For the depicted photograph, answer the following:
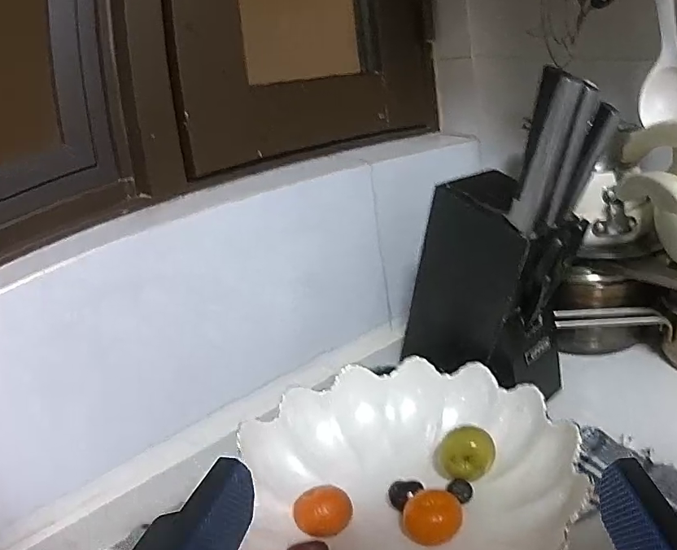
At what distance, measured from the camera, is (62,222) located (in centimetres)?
44.4

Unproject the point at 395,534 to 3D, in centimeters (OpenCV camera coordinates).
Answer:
(3.9, 20.2, 35.2)

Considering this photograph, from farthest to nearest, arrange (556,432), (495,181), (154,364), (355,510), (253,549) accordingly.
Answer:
(495,181)
(154,364)
(355,510)
(556,432)
(253,549)

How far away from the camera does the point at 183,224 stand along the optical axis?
414mm

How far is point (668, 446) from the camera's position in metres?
0.374

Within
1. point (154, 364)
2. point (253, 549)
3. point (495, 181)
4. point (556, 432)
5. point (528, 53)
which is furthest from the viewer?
point (528, 53)

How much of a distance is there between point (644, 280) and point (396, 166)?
0.297 metres

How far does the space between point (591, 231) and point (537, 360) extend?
163 mm

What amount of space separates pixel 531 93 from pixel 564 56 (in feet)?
0.321

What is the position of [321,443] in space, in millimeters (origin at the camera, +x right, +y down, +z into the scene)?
(-18, 153, 443)

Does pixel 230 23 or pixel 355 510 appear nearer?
pixel 355 510

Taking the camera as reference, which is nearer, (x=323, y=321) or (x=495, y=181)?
(x=495, y=181)

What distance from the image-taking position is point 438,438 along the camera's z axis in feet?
1.438

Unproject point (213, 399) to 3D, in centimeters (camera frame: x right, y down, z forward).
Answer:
(-12.3, 11.6, 46.3)

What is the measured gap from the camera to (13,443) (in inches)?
13.44

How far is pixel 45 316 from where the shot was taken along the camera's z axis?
351 millimetres

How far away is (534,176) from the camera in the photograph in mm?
351

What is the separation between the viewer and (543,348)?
45.9cm

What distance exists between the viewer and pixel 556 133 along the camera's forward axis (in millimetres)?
327

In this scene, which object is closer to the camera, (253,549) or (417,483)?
(253,549)

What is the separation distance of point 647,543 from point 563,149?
329 millimetres

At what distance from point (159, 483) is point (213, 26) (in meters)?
0.438

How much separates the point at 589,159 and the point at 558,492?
0.270m
